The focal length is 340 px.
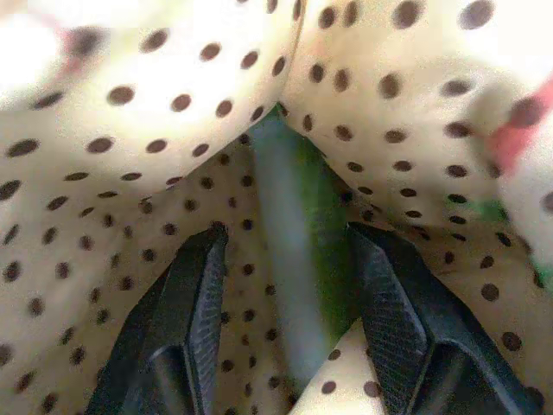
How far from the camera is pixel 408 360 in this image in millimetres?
64

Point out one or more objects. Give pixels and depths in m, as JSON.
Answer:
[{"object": "green marker", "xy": [302, 259], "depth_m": 0.101}]

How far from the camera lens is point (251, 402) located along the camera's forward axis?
0.10 meters

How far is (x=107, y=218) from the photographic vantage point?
0.300 ft

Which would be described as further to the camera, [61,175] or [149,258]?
[149,258]

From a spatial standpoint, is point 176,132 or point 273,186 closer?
point 176,132

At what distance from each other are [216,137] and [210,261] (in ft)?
0.09

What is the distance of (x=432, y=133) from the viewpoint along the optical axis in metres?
0.06

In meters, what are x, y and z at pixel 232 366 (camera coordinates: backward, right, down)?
(-0.103, -0.012, 0.048)

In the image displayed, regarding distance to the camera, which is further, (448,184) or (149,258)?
(149,258)

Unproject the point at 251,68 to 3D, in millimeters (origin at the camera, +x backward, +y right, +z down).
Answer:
(-66, -4, -27)

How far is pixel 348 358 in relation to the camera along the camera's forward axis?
0.273ft

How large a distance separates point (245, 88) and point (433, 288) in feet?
0.18

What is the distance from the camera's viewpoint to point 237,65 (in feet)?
0.21

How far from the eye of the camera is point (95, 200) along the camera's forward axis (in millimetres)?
79

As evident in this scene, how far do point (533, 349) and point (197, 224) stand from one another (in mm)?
90

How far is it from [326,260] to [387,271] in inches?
1.15

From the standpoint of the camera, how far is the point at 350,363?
82 mm
